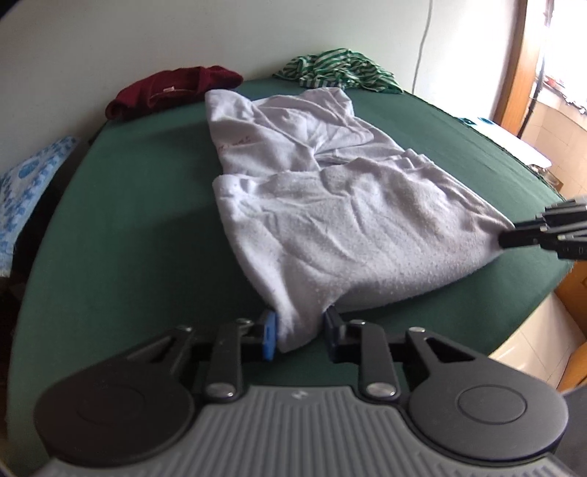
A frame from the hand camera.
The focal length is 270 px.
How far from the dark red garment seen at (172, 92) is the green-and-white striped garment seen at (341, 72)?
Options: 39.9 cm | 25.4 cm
39.9 cm

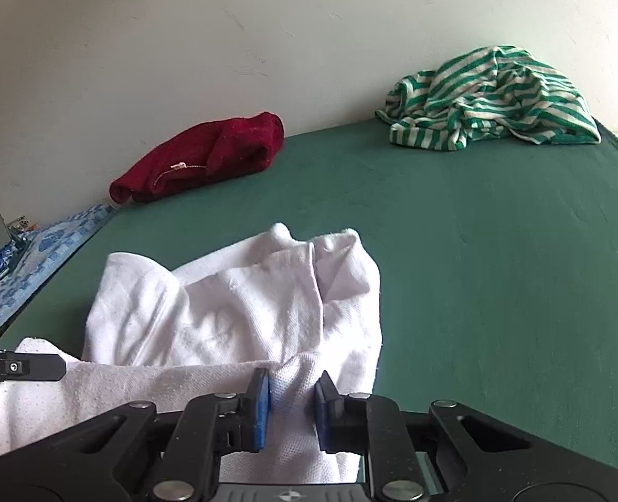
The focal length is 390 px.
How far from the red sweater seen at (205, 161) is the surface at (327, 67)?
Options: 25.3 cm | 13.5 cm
25.3 cm

